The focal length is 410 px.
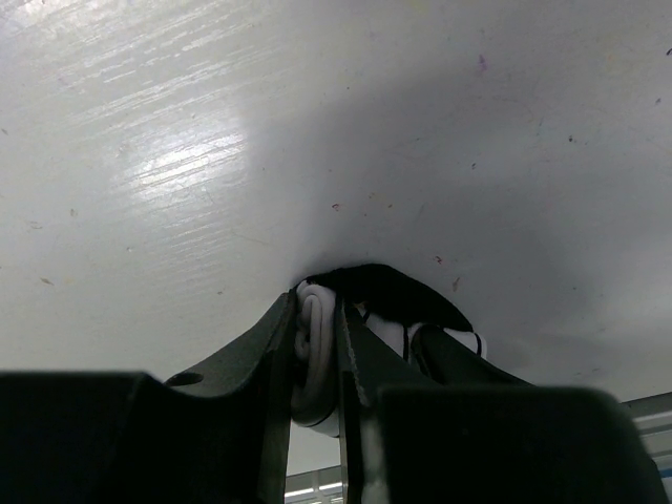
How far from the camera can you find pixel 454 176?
130mm

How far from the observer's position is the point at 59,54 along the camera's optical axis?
0.344 feet

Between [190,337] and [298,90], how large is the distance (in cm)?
10.8

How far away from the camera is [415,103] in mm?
116

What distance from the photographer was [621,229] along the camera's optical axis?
0.472 feet

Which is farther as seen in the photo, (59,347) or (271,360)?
(59,347)

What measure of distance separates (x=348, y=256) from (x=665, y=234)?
0.11 metres

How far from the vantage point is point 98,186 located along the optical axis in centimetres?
12.7

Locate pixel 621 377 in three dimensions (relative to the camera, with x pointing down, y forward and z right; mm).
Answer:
(59, 195, 137)

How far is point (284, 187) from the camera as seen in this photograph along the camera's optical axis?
130 mm

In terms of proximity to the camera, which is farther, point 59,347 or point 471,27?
point 59,347

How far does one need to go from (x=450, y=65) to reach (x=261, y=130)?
0.06 metres

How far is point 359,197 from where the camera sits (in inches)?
5.23

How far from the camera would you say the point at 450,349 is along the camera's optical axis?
14.7 centimetres

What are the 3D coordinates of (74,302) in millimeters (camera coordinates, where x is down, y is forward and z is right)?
(18, 154, -99)

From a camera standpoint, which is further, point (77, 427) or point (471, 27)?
point (471, 27)

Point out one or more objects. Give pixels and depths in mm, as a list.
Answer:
- bench (211, 158): 123 mm

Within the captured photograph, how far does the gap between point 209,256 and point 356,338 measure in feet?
0.23
